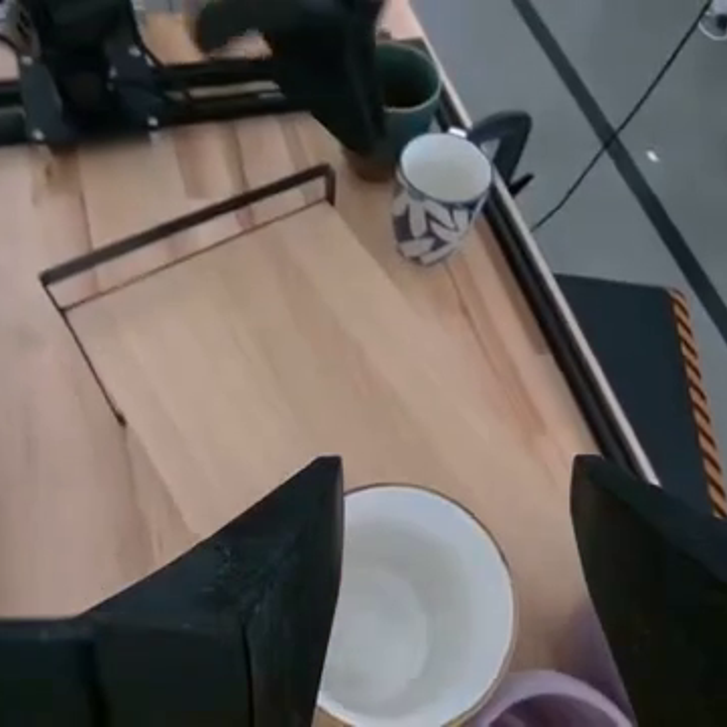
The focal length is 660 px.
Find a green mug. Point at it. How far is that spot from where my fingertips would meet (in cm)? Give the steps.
Where the fingertips would meet: pixel (466, 479), depth ≈ 10.9 cm
Green mug: pixel (404, 67), depth ≈ 64.3 cm
Ahead = object depth − fingertip depth = 64.3 − 10.9 = 53.4 cm
Right of the fingertips ≈ -0.8 cm
Down from the fingertips ≈ -31.4 cm
Distance = √(ahead² + right² + down²) = √(53.4² + (-0.8)² + (-31.4)²) = 62.0 cm
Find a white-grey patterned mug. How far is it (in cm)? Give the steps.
Position in the image: (445, 172)
Edges: (408, 143), (486, 201)
Apparent size = √((486 − 408)² + (201 − 143)²) = 97 px
Physical size ≈ 8.7 cm
Depth = focal length × physical size ÷ apparent size = 660 × 8.7 ÷ 97 = 59.2 cm
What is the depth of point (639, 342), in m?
1.659
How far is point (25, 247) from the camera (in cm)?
59.7
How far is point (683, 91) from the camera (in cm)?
227.8
